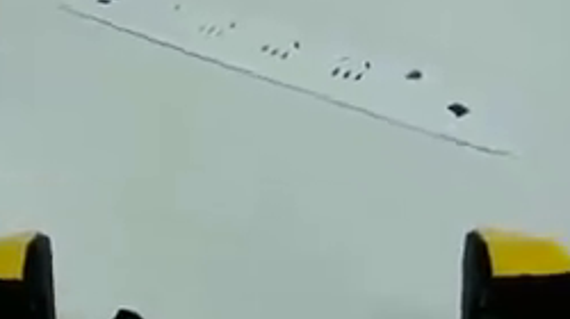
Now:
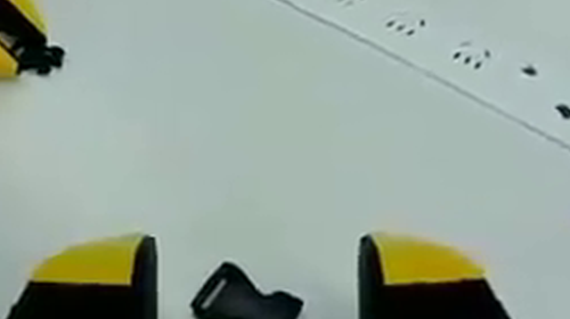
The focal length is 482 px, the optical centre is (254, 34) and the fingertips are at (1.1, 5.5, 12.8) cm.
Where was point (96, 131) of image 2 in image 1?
out of view
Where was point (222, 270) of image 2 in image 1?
[119, 317]
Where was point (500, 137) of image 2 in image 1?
[392, 144]
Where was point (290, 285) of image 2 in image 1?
out of view
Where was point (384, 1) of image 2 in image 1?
[254, 27]
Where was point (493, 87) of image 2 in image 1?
[376, 96]
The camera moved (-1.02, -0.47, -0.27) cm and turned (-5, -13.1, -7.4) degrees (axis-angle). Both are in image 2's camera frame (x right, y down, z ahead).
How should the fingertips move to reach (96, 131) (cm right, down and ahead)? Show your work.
Match in image 1: out of view, so can't triangulate
Depth by eye ≈ 19.1 cm
Right of the camera ≈ -6.6 cm
Down from the camera ≈ 4.0 cm
Offset = (right, down, depth) - fingertips = (-6.6, 4.0, 19.1) - (1.1, 5.5, 12.8) = (-7.7, -1.5, 6.3) cm
Would the fingertips close on that exact spot? no
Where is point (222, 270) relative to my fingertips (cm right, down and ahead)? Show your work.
Match in image 1: (119, 317)
Lens distortion: too large to triangulate
Depth by eye ≈ 13.4 cm
Right of the camera ≈ -1.0 cm
Down from the camera ≈ 7.2 cm
Offset = (right, down, depth) - fingertips = (-1.0, 7.2, 13.4) - (1.1, 5.5, 12.8) = (-2.1, 1.7, 0.6) cm
Would the fingertips close on that exact spot? maybe
